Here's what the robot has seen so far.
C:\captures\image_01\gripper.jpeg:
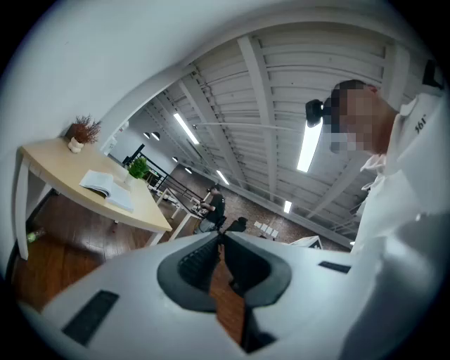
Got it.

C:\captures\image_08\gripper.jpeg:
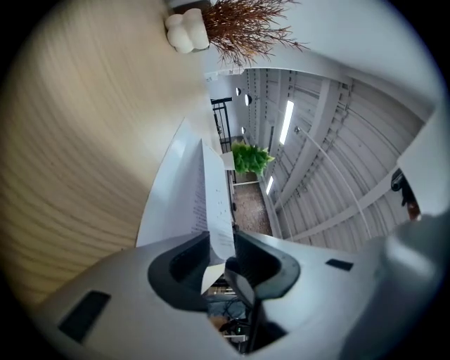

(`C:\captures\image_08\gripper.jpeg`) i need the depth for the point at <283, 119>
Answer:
309 centimeters
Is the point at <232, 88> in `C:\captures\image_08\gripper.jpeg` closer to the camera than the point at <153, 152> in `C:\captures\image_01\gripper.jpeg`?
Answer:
Yes
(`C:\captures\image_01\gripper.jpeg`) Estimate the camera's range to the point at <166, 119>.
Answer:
438 centimeters
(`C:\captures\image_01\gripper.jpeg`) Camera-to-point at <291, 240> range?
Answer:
371 centimeters
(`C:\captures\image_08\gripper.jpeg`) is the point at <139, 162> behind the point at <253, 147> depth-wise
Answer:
No
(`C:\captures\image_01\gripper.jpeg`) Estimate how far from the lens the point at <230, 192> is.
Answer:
512 centimeters
